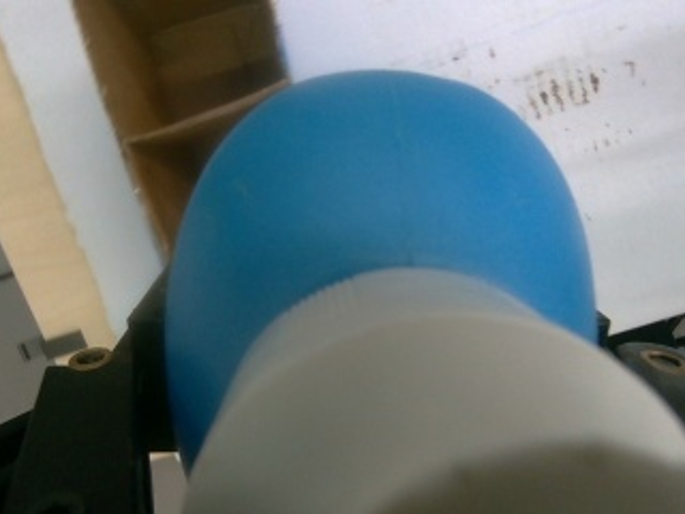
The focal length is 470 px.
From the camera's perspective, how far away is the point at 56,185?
0.404 meters

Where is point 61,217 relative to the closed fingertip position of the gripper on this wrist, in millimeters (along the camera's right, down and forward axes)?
(-266, -45, 302)

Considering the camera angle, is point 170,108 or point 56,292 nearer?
point 170,108

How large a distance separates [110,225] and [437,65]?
0.327m

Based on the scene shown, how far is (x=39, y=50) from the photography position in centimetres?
37.6

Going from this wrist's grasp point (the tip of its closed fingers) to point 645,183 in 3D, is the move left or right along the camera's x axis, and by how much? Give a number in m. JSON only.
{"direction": "right", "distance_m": 0.277}

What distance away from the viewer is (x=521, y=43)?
413mm

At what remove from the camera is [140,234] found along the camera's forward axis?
1.367ft

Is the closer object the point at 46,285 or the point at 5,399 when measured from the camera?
the point at 46,285

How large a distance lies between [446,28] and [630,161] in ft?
0.679

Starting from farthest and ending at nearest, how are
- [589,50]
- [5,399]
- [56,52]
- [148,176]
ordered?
[5,399] → [589,50] → [56,52] → [148,176]

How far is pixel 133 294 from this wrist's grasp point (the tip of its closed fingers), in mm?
374

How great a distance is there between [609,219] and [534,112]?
12.5cm

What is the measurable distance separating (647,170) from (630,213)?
40 mm

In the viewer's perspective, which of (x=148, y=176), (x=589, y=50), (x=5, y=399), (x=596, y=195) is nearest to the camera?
(x=148, y=176)

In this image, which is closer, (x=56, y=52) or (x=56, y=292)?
(x=56, y=52)

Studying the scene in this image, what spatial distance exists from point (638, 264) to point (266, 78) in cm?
38.8

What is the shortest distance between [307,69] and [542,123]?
214mm

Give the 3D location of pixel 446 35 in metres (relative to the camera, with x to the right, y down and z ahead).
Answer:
(0.087, -0.189, 0.405)

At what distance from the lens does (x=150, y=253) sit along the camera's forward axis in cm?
42.1

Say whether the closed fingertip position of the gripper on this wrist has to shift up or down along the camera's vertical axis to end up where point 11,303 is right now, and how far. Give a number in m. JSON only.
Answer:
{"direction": "down", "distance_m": 0.107}

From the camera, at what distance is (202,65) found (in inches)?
15.18

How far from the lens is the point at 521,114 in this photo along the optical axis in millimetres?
425

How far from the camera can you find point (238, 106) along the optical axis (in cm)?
24.5

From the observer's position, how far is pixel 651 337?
0.594 m

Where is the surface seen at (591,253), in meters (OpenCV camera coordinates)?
(0.233, -0.003, 0.460)

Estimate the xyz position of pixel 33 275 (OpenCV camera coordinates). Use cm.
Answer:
(-30.4, 1.8, 42.9)
